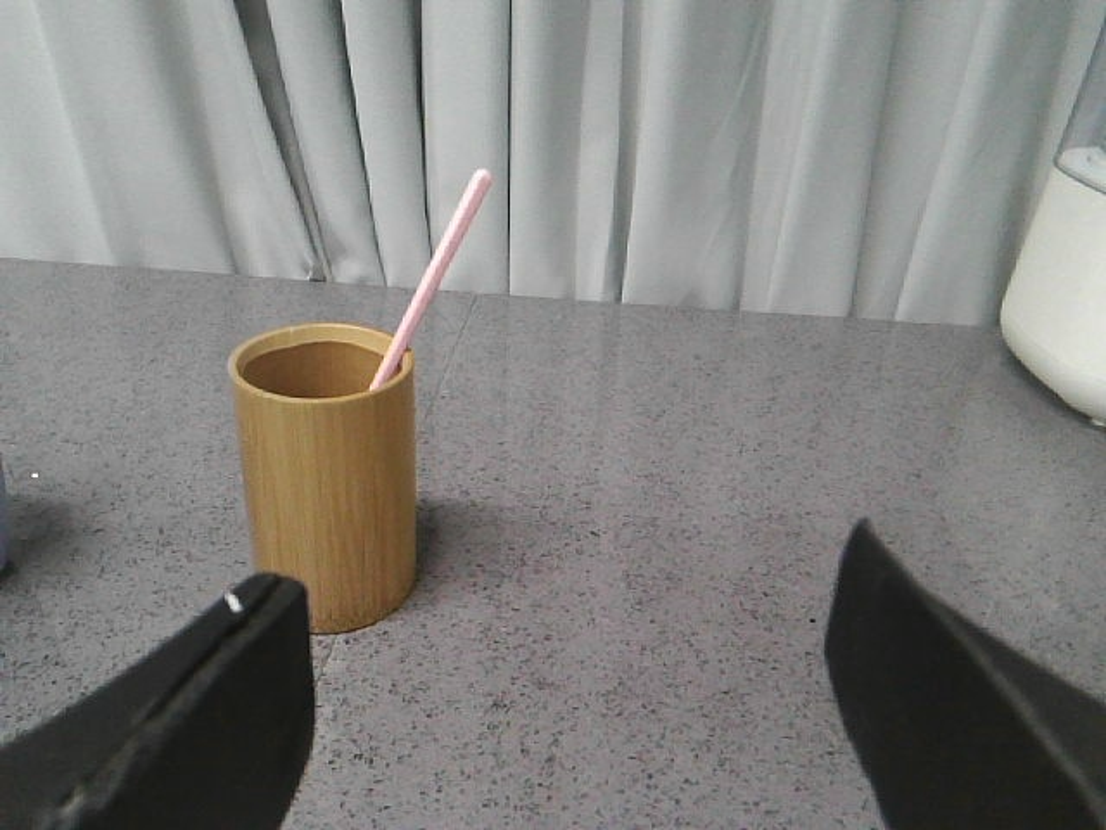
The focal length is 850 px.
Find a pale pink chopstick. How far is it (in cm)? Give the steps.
Position in the image: (434, 275)
Endpoints: (378, 390), (486, 170)
Span in pixels = √((486 − 378)² + (390 − 170)²) = 245 px
Real span ≈ 11.0 cm
Depth = focal length × real span / span in pixels = 850 × 11.0 / 245 = 38.2 cm
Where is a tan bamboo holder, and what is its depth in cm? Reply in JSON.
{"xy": [325, 476], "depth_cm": 37.6}
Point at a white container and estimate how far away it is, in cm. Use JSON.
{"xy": [1063, 286], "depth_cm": 63.9}
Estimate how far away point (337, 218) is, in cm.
79.1
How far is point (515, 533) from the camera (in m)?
0.49
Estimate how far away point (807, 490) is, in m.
0.55
